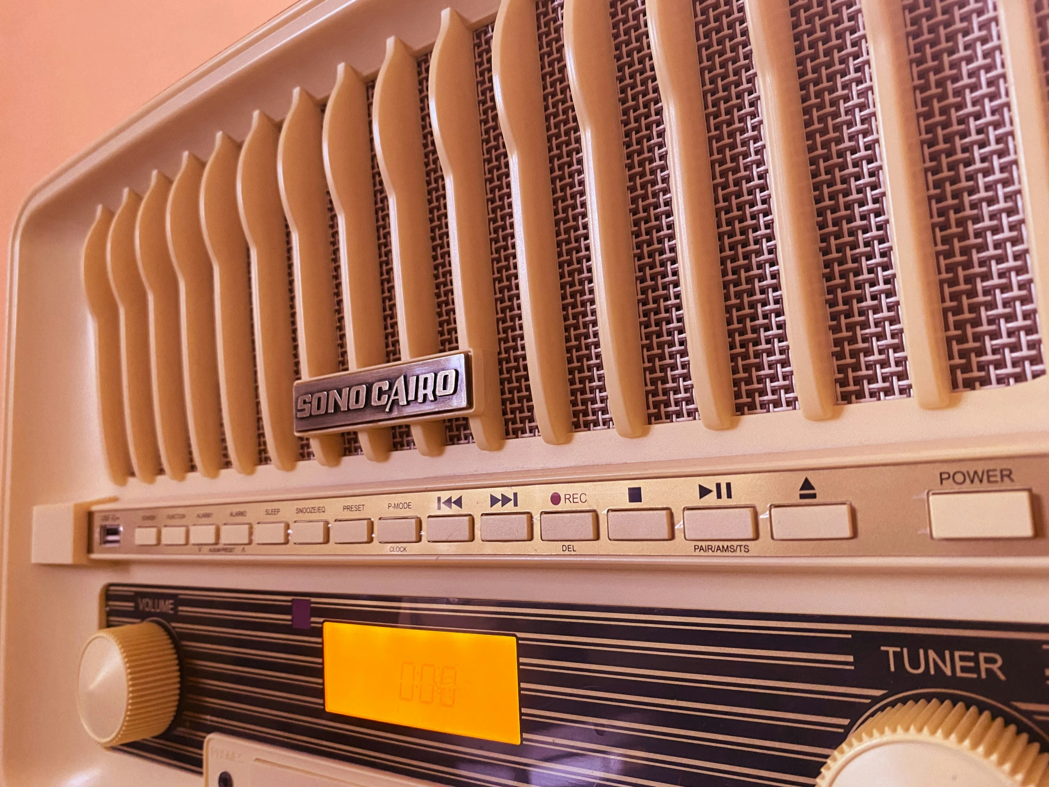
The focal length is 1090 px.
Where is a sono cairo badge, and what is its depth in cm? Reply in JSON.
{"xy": [384, 395], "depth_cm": 31.7}
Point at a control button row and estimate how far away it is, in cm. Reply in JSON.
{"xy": [522, 529], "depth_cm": 28.5}
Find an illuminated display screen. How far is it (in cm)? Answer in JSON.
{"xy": [423, 679], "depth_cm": 31.8}
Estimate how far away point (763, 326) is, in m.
0.26
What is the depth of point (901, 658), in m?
0.24
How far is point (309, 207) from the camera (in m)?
0.35
